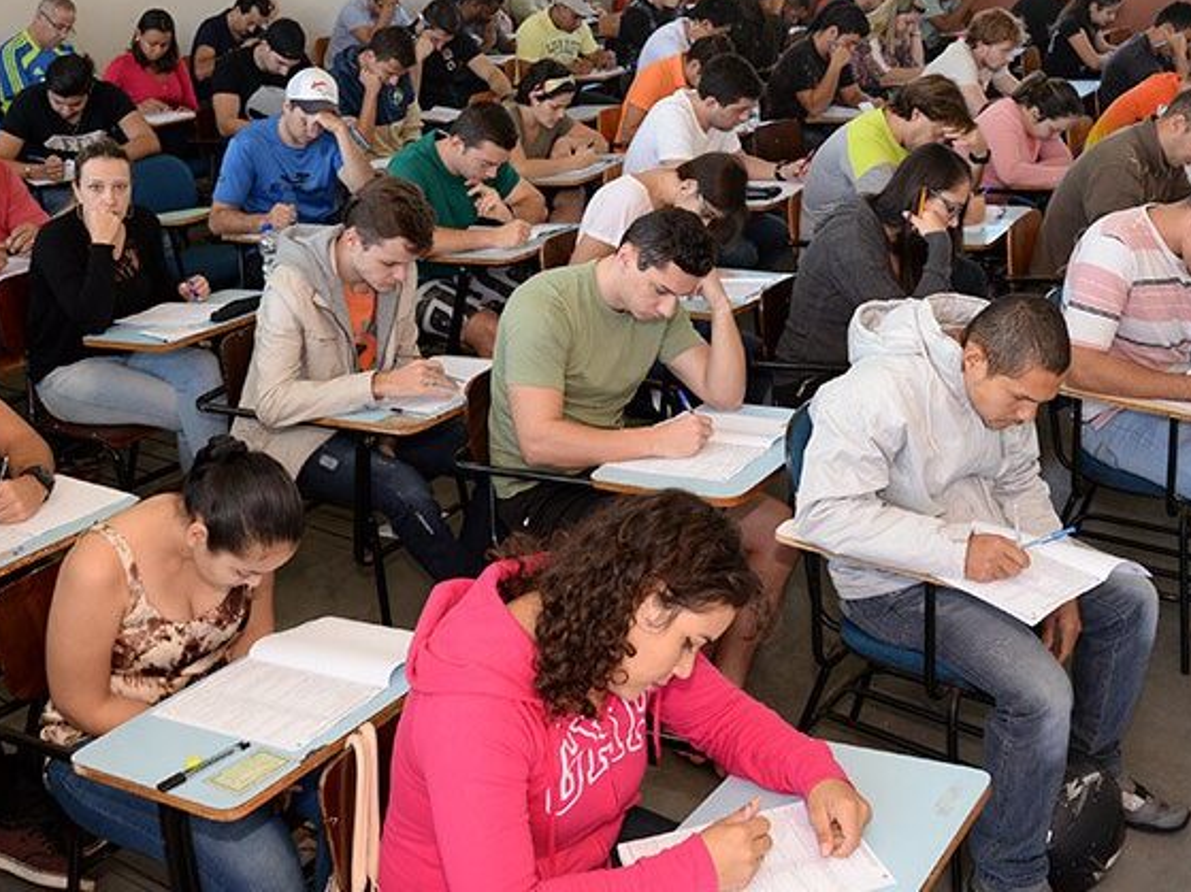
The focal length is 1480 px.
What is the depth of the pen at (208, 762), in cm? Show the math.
Opposite edges: (158, 790), (246, 741)
Physical size across the view ≈ 15.0 cm
Size in the image = √((246 - 158)² + (790 - 741)²) = 101 px
Distance = focal length · physical size / size in the image = 1480 · 15.0 / 101 = 219.8 cm
